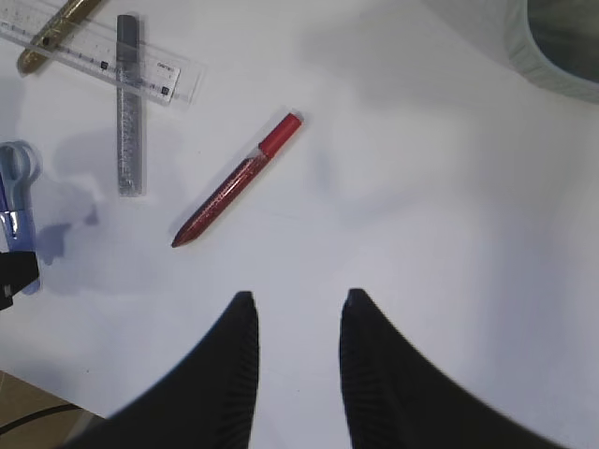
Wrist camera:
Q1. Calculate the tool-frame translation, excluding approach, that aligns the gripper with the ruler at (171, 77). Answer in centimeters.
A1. Left 8.4 cm / up 2.2 cm.

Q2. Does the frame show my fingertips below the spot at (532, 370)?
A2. No.

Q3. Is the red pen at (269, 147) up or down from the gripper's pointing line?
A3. Down.

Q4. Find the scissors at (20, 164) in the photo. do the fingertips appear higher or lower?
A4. Lower.

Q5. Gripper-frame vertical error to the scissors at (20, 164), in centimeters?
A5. Down 4.9 cm.

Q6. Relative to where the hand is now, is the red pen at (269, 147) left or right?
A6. Left.

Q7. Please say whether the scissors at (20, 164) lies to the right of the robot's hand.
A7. No.

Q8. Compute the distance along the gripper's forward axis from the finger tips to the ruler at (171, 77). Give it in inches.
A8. 9.3 in.

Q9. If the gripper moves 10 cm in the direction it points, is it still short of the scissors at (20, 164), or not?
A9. Yes.

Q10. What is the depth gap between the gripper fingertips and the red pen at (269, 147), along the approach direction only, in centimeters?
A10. 20.7 cm.

